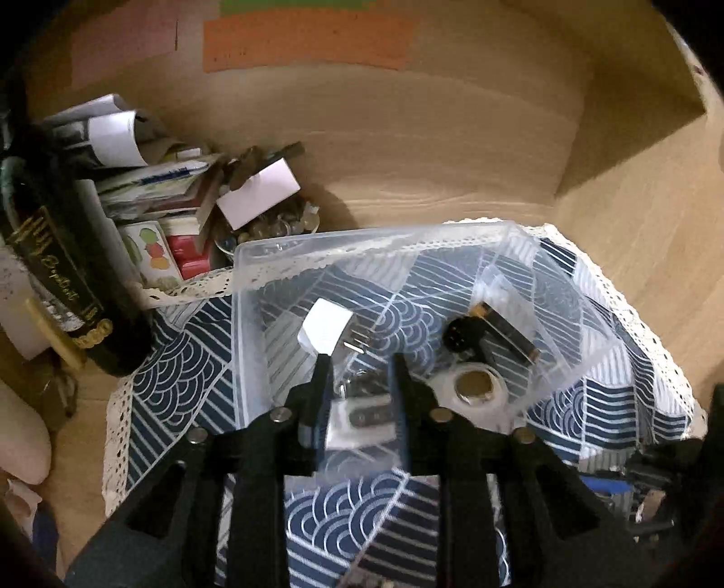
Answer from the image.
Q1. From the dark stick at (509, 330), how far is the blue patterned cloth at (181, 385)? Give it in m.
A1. 0.280 m

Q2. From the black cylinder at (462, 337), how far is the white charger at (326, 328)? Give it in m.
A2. 0.100 m

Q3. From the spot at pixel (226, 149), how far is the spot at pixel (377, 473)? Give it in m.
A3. 0.318 m

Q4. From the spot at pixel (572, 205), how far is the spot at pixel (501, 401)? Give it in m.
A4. 0.388 m

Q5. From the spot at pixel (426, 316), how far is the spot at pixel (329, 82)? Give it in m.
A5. 0.250 m

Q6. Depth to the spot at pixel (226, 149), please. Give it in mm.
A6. 240 mm

